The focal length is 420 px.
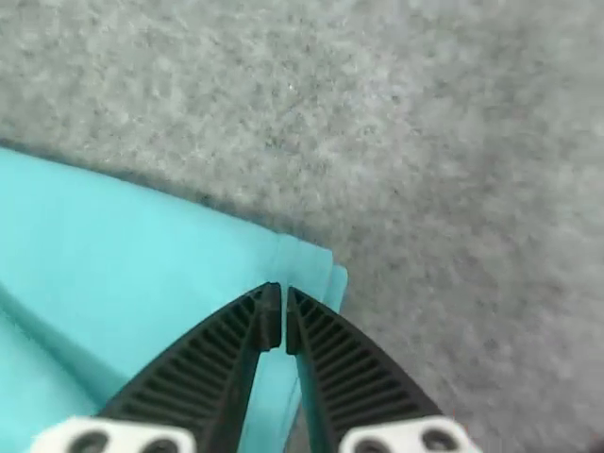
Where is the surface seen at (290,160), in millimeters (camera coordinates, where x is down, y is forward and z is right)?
(-23, 147, -7)

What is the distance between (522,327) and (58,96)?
18.3 cm

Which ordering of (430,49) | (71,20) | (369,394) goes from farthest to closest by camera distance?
(430,49) > (71,20) > (369,394)

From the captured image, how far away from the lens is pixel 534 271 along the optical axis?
16.6 cm

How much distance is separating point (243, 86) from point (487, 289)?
0.382ft

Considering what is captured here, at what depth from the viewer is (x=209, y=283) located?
0.138m

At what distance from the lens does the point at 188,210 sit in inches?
5.36

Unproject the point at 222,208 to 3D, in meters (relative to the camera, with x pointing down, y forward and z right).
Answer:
(-0.006, 0.143, -0.030)

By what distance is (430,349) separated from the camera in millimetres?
162

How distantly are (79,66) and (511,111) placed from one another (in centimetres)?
14.8

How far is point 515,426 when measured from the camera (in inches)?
6.77

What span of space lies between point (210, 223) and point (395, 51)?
0.087 metres

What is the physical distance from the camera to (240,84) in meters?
0.141

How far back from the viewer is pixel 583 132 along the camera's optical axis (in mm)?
164

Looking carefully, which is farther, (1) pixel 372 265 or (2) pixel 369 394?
(1) pixel 372 265

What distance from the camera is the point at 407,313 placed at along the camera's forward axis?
0.521 ft

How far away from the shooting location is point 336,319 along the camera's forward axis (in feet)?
0.367

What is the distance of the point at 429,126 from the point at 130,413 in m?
0.128

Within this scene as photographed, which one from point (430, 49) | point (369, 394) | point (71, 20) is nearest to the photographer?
point (369, 394)

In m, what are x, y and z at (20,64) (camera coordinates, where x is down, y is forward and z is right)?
(-0.050, 0.130, -0.089)

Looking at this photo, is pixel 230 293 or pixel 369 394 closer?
pixel 369 394

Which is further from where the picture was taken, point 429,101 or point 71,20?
point 429,101
